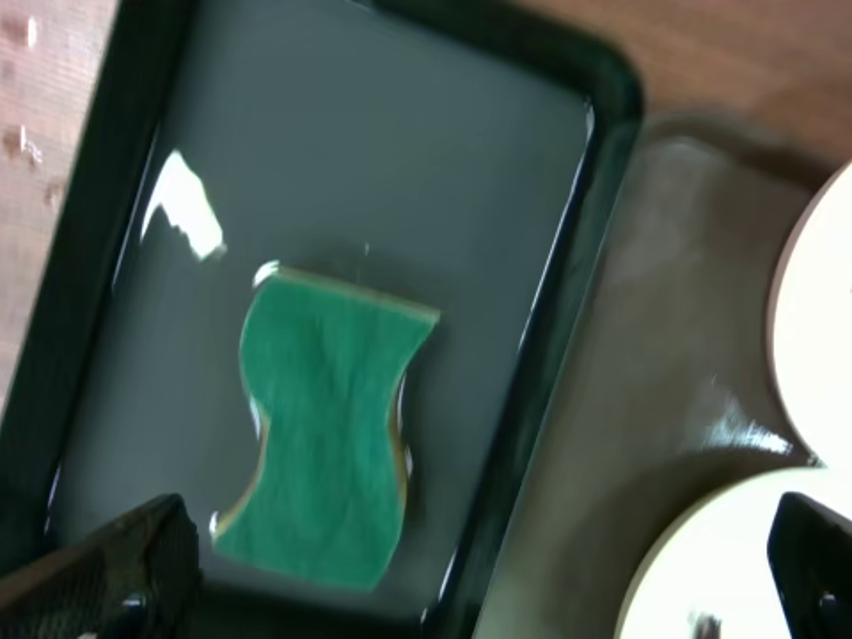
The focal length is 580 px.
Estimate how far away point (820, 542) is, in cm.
8.0
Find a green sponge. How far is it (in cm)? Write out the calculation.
Position in the image: (334, 336)
Edges: (296, 575), (347, 285)
Span in the image = √((347 - 296)² + (575 - 285)²) = 294 px
True span ≈ 11.7 cm
Distance = focal length · true span / span in the image = 580 · 11.7 / 294 = 23.1 cm
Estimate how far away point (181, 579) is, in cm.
9.2
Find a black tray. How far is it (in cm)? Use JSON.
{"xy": [402, 132], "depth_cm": 24.4}
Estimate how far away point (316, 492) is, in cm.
22.4
